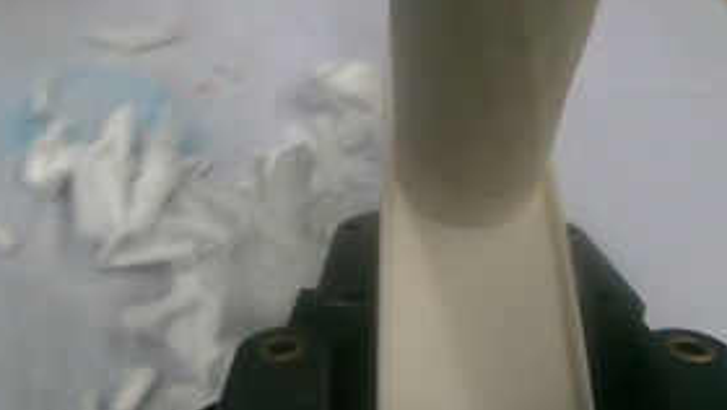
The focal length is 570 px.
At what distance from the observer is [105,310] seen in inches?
6.16

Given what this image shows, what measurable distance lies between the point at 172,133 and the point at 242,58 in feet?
0.15

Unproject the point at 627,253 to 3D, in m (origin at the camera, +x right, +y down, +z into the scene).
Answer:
(0.107, 0.019, 0.220)

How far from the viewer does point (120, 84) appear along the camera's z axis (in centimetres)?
20.3

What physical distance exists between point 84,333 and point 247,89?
0.10 metres

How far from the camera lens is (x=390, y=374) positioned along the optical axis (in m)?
0.07

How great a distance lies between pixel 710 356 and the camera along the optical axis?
0.07 m

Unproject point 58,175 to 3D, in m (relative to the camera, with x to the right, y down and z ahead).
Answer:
(-0.089, -0.008, 0.174)

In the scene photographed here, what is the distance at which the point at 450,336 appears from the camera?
0.08 metres

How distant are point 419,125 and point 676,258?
18.8 centimetres

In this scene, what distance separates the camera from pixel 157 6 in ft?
0.75

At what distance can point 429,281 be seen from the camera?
8.3 centimetres

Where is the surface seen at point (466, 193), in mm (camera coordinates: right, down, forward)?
(17, -2, 91)

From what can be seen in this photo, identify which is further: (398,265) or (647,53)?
(647,53)

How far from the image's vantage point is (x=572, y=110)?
26.3 centimetres

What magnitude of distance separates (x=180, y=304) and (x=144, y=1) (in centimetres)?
13.0

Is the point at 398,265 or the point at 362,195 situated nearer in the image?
the point at 398,265

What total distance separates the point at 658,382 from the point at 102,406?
0.431 ft

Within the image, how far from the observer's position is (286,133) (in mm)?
209

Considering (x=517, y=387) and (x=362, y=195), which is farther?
(x=362, y=195)

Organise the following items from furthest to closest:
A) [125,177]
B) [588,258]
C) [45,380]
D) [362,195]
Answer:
[362,195]
[125,177]
[45,380]
[588,258]

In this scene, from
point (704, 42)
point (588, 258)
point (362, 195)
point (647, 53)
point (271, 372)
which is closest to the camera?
point (271, 372)

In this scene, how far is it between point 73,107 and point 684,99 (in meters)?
0.29
